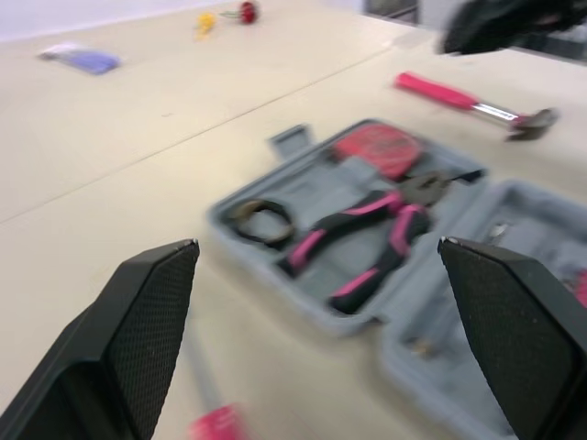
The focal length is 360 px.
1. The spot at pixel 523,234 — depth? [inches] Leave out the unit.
9.5
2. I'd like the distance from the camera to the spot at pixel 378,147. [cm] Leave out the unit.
30.6
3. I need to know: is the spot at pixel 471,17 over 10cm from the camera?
yep
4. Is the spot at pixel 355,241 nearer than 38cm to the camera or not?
yep
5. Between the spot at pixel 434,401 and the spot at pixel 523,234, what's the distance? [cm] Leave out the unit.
14.6
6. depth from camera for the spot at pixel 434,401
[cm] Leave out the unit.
15.7
